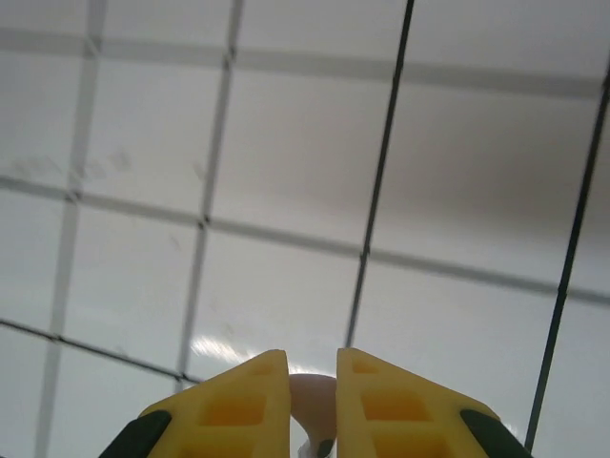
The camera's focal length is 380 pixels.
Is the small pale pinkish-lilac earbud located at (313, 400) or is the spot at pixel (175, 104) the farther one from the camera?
The spot at pixel (175, 104) is more distant.
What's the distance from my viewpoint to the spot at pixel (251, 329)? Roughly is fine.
23 centimetres or so.
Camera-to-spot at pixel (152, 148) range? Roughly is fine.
About 24 centimetres from the camera.
